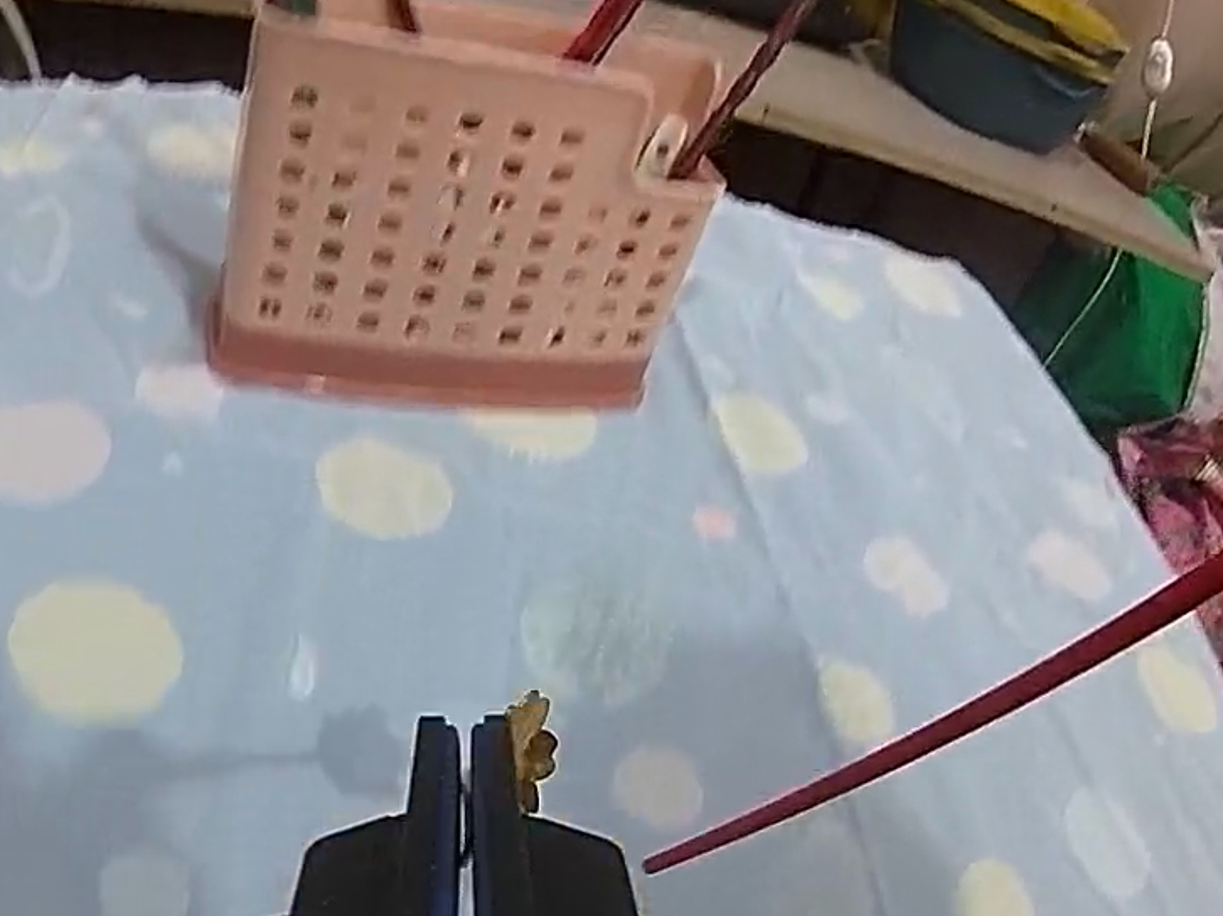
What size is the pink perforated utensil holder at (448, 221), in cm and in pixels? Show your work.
Physical size: about 16.0 cm
Edges: (446, 402), (504, 6)
Apparent size = sqrt((504 - 446)^2 + (402 - 6)^2) = 400 px
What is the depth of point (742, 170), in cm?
87.8
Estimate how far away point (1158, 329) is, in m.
0.927
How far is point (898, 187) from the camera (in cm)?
88.3
